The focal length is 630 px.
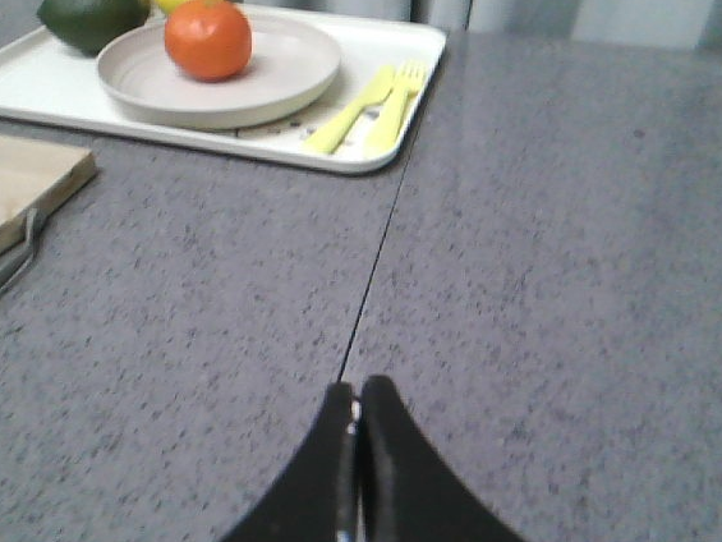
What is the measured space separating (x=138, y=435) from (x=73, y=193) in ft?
0.68

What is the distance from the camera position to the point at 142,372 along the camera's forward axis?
0.30m

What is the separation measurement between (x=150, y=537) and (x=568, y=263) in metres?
0.26

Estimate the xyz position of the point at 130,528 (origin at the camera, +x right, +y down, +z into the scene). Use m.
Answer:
(-0.087, 0.097, 0.241)

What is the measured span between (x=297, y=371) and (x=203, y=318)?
6.1 centimetres

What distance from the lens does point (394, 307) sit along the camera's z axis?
1.106ft

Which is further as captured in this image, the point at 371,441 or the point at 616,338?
the point at 616,338

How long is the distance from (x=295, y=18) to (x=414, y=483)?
0.65 meters

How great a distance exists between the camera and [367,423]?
0.10m

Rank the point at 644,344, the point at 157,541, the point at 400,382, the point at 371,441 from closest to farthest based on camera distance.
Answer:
the point at 371,441
the point at 157,541
the point at 400,382
the point at 644,344

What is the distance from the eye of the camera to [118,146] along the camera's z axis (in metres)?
0.46

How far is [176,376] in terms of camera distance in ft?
0.97

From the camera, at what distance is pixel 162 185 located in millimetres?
422

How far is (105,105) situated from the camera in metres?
0.50

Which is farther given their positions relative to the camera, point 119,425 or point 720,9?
point 720,9

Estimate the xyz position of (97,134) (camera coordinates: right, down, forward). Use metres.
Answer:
(-0.199, -0.103, 0.474)

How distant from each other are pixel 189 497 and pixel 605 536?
6.31 inches

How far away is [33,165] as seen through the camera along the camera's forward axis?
40.6 cm

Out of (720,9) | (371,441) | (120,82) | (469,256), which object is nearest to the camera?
(371,441)

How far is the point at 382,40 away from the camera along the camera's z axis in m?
0.62

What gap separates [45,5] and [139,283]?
0.35 m

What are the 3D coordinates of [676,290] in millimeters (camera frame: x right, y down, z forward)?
(176, 11, 355)

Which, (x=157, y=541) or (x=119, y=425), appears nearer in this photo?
(x=157, y=541)
